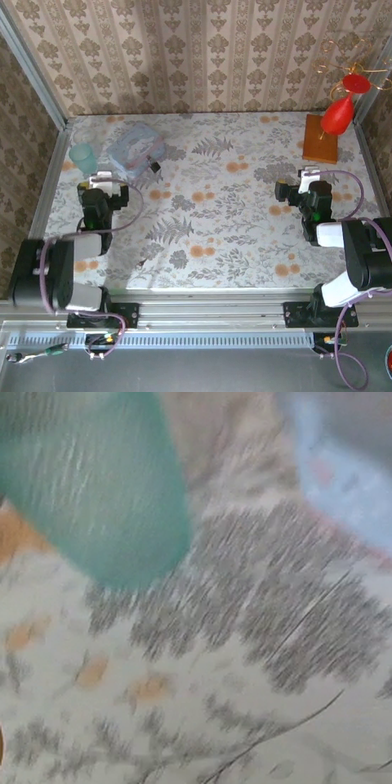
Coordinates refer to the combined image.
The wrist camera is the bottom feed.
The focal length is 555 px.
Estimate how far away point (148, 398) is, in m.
0.21
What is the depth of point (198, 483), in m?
0.30
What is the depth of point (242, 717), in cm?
20.3
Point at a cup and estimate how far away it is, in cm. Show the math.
Pixel: (81, 466)
Endpoints: (3, 493), (170, 438)
Apparent size = √((170 - 3)² + (493 - 438)²) = 176 px
True size ≈ 6.7 cm
Depth = focal length × true size / apparent size = 555 × 6.7 / 176 = 21.1 cm
